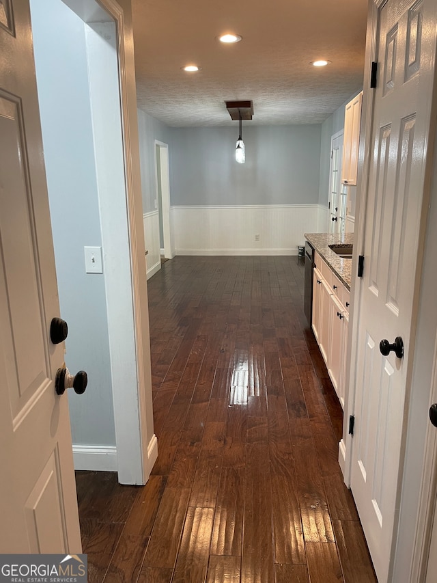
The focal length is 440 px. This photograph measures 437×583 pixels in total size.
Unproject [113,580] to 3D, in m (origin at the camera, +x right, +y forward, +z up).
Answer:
(-0.40, 1.68, -1.10)

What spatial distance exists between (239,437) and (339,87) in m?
4.22

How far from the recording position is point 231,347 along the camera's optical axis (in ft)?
13.4

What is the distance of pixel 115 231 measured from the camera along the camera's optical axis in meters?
1.98

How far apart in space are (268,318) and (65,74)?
137 inches

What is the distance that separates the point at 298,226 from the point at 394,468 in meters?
7.60

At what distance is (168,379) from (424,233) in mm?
2587

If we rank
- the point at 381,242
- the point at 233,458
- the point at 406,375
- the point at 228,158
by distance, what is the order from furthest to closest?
1. the point at 228,158
2. the point at 233,458
3. the point at 381,242
4. the point at 406,375

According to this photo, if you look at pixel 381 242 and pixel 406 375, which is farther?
pixel 381 242

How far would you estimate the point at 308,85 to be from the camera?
492 cm

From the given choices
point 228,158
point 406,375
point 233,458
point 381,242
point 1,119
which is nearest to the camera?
point 1,119

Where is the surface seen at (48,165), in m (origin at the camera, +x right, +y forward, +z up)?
(-0.77, 2.01, 0.57)

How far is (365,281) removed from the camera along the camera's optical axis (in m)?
1.86

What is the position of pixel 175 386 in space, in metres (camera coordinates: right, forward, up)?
(-0.32, 3.33, -0.72)

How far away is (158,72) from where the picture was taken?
168 inches

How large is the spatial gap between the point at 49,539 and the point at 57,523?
6cm

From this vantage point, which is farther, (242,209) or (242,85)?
(242,209)

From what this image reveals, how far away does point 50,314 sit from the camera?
3.59 ft

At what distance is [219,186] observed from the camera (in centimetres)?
866

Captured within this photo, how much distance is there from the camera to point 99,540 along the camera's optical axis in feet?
6.21

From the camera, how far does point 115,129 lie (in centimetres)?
186

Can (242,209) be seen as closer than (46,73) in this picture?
No

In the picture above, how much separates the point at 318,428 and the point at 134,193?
5.84ft
